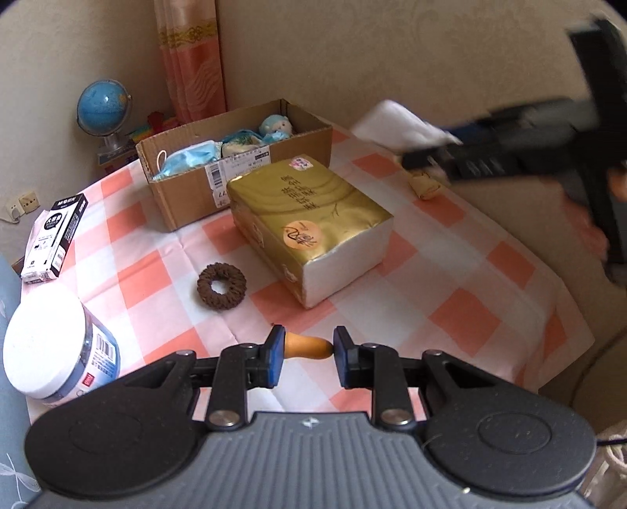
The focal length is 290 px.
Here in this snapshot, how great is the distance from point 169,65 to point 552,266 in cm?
104.6

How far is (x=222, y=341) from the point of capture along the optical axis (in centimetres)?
22.5

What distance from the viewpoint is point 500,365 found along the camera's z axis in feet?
0.66

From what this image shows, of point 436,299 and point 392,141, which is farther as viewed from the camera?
point 436,299

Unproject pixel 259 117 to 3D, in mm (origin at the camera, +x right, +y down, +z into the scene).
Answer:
(-78, -222, 401)

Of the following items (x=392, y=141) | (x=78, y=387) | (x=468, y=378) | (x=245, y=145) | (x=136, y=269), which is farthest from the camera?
(x=245, y=145)

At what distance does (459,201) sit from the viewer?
34.9 centimetres

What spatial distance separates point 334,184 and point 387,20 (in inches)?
11.22

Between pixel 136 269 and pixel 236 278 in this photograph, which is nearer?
pixel 236 278

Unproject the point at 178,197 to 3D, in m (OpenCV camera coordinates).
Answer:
(-0.138, -0.069, 0.278)

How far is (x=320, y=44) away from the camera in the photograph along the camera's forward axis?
1.356ft

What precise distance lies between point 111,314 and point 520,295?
0.42 m

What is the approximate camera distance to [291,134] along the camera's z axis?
0.40 metres

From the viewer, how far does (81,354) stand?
153 millimetres

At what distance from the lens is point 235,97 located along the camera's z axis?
0.77m

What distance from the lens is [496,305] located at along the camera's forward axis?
0.796ft

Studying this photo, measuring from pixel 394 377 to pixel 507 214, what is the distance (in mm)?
343

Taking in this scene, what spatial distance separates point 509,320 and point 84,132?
1368 millimetres

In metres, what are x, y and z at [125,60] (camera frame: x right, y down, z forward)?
(-0.719, -0.790, 0.754)

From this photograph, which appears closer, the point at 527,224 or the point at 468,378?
the point at 468,378

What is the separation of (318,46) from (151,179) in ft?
1.29

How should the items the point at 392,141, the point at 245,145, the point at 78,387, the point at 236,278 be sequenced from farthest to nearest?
the point at 245,145, the point at 236,278, the point at 392,141, the point at 78,387

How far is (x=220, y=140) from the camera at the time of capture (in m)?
0.39
